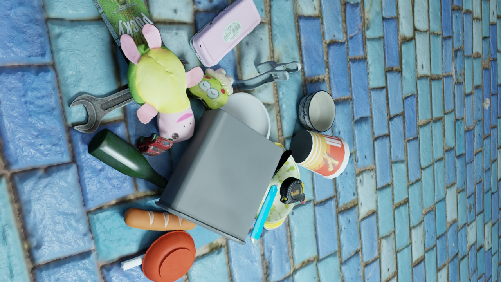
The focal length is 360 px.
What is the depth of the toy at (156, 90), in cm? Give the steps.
Endpoints: (148, 23), (182, 141)
Actual size: about 23.8 cm
Apparent size = sqrt((182 - 148)^2 + (141 - 23)^2) = 123 px
Distance = focal length * actual size / apparent size = 360 * 23.8 / 123 = 69.7 cm
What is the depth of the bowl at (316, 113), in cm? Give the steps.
Endpoints: (319, 90), (319, 132)
Actual size: about 11.8 cm
Apparent size = 132 - 90 = 42 px
Distance = focal length * actual size / apparent size = 360 * 11.8 / 42 = 101.1 cm
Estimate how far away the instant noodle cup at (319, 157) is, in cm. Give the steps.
Endpoints: (289, 147), (348, 160)
Actual size: about 16.8 cm
Apparent size = sqrt((348 - 289)^2 + (160 - 147)^2) = 60 px
Distance = focal length * actual size / apparent size = 360 * 16.8 / 60 = 100.8 cm
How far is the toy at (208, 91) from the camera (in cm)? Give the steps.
Endpoints: (222, 68), (195, 98)
Actual size: about 8.9 cm
Apparent size = sqrt((222 - 195)^2 + (98 - 68)^2) = 40 px
Distance = focal length * actual size / apparent size = 360 * 8.9 / 40 = 80.1 cm
